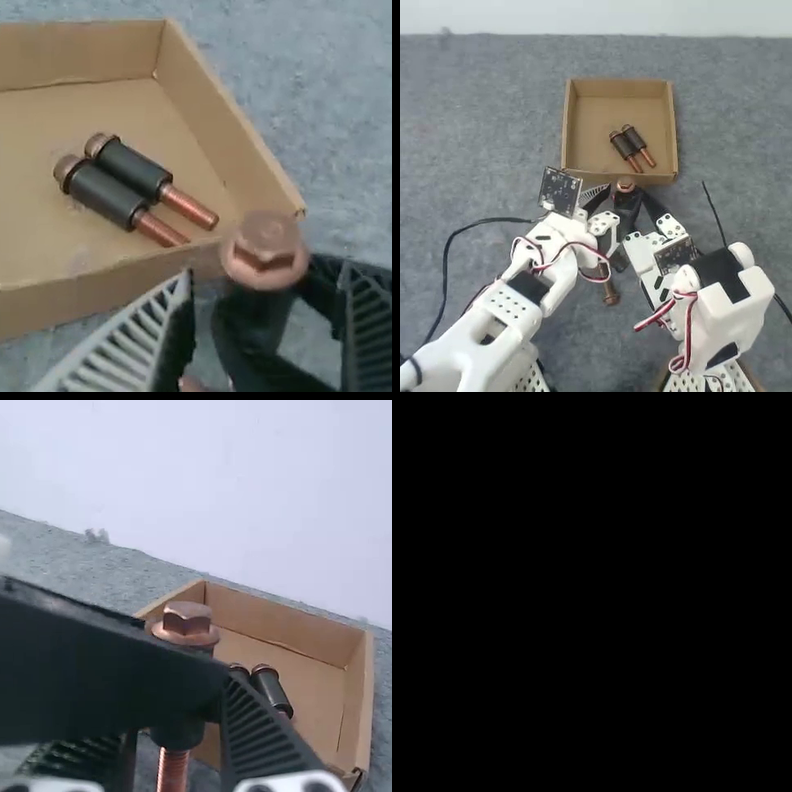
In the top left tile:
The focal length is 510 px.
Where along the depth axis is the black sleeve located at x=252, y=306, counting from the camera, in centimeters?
13.1 centimeters.
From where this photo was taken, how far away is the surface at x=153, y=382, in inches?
3.7 inches.
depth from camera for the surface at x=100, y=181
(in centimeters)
30.0 centimeters.
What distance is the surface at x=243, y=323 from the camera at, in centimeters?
13.3 centimeters.
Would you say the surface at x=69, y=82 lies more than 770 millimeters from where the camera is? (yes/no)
No.
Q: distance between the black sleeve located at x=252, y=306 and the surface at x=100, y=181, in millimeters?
186 millimeters.
